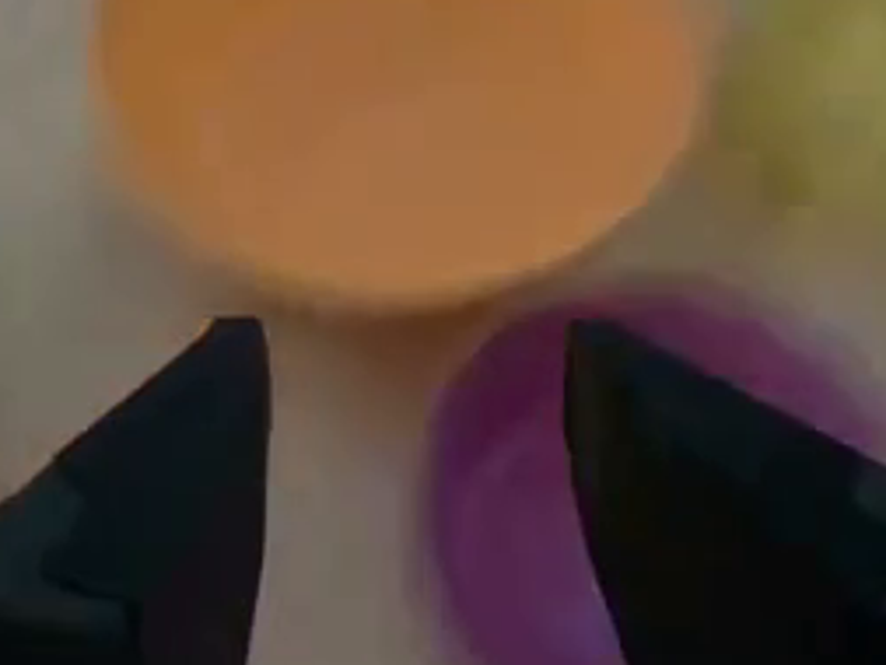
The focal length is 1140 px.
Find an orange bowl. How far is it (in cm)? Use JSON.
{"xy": [400, 57], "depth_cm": 38.1}
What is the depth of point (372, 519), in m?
0.303
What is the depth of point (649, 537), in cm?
8.5
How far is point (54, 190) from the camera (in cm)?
36.1
